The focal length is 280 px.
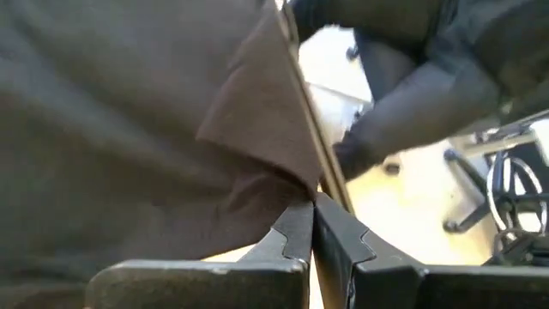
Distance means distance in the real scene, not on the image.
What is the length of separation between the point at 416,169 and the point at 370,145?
0.853 m

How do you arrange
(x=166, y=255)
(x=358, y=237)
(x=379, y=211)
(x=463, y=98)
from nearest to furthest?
(x=358, y=237) → (x=166, y=255) → (x=463, y=98) → (x=379, y=211)

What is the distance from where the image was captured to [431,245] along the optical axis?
1.335 meters

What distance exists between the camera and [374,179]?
1.292 metres

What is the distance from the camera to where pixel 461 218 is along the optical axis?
1.458 meters

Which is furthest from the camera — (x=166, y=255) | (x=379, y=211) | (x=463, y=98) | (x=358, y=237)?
(x=379, y=211)

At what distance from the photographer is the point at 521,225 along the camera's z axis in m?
1.505

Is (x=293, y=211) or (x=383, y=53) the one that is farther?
(x=383, y=53)

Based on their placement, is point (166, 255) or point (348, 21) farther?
point (348, 21)

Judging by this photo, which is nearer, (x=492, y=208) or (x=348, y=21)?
(x=348, y=21)

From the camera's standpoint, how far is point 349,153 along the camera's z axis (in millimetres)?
766

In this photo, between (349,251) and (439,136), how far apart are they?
80.4 cm

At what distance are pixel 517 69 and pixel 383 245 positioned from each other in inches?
33.90

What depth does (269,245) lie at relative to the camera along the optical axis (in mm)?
64

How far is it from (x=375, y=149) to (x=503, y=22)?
408 millimetres

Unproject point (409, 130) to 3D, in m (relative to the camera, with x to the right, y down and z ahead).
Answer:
(0.338, -0.069, 0.704)

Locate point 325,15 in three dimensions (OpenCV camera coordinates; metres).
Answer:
(0.134, -0.391, 0.762)

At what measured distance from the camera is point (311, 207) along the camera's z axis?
0.089m

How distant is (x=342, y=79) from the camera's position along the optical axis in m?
1.379

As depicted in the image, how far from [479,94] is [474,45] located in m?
0.122

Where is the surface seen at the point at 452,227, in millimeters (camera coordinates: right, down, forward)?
(881, 355, 1380)

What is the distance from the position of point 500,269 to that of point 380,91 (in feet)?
2.896

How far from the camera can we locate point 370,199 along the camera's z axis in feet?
4.128
